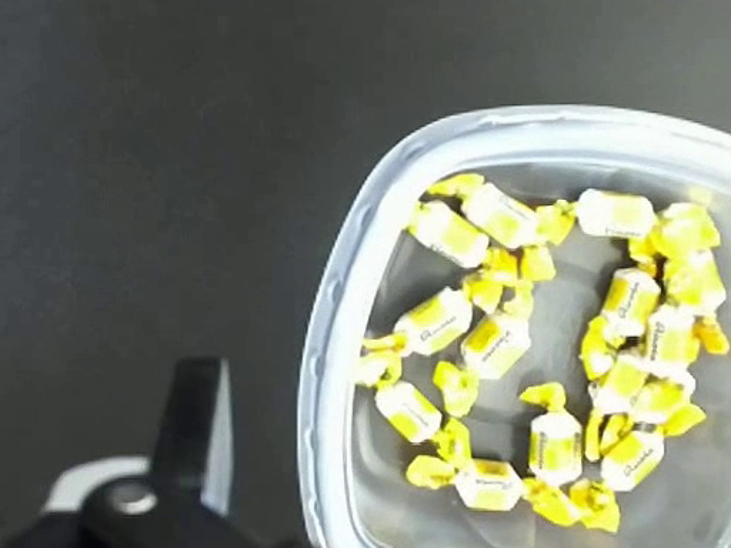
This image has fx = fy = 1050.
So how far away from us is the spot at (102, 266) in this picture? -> 363 mm
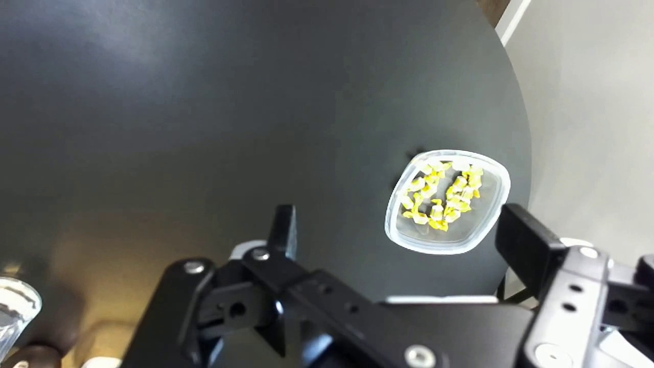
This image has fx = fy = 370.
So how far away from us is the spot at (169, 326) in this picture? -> 85 mm
